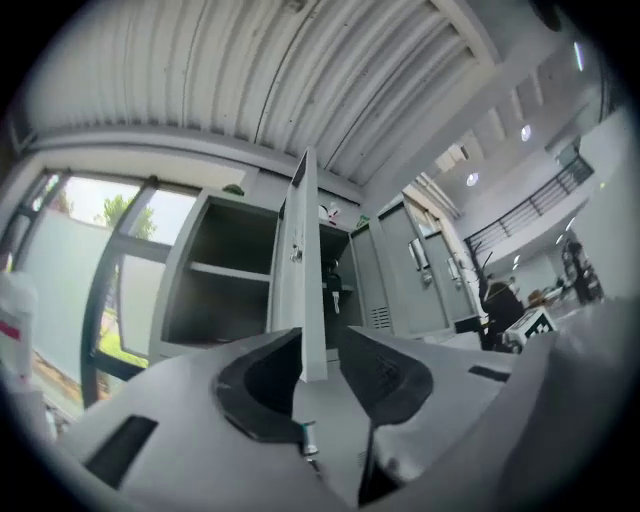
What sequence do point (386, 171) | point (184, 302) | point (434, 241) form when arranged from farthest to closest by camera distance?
point (386, 171) → point (434, 241) → point (184, 302)

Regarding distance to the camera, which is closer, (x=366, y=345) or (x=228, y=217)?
(x=366, y=345)

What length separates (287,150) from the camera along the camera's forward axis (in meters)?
1.26

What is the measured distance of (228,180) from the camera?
1.13 m

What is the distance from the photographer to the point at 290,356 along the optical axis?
0.08m

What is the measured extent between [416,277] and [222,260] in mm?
762

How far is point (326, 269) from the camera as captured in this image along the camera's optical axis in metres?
0.77

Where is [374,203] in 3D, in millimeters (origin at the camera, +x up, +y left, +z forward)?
(554, -583, 1555)

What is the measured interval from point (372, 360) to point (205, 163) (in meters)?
1.54

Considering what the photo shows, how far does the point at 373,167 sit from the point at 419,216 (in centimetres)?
349.7

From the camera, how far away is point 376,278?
1.553 ft

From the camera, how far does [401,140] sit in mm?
1143

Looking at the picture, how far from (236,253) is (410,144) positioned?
1600mm

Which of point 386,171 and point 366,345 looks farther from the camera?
point 386,171

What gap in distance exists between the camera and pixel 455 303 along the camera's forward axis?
47.5 centimetres

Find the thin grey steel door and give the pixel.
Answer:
(300,259)

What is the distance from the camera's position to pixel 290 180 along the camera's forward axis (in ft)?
4.31

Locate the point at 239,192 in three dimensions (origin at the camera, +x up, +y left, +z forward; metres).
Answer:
(0.258, 0.341, 0.561)
